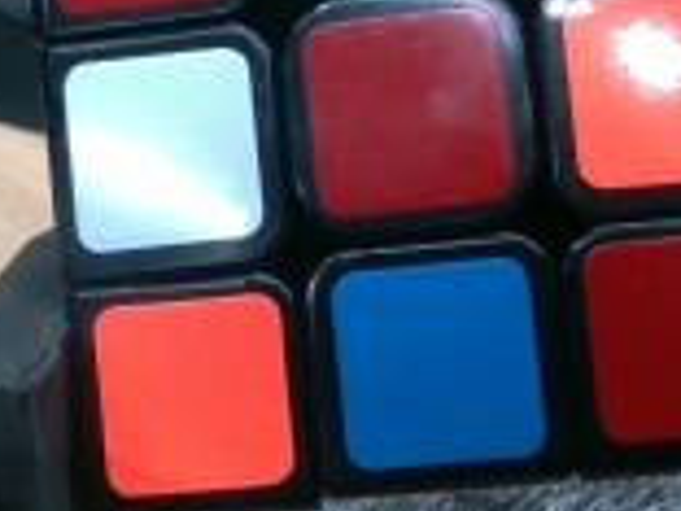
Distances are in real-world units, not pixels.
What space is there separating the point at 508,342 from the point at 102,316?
29 millimetres

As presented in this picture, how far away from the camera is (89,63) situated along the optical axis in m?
0.066

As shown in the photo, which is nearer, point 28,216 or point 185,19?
point 185,19

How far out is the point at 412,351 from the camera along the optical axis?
0.068 m

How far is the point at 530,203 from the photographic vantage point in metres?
0.070

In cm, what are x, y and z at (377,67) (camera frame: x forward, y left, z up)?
(6.6, -0.3, 1.3)

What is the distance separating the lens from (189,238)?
0.067 metres

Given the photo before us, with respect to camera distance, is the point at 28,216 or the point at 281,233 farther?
the point at 28,216

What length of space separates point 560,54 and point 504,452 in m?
0.029

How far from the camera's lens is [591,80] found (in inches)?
2.67

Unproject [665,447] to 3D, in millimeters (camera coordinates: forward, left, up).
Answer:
(71, -24, -14)

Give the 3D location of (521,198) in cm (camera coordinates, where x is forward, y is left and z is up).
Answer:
(6.9, -1.3, 0.4)

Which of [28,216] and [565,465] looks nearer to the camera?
[565,465]

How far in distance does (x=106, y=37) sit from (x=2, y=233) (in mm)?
286

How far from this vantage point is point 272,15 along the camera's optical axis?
0.066 m

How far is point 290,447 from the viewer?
69 millimetres

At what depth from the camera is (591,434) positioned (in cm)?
7.1

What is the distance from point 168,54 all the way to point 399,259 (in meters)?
0.022

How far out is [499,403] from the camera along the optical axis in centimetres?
7.0
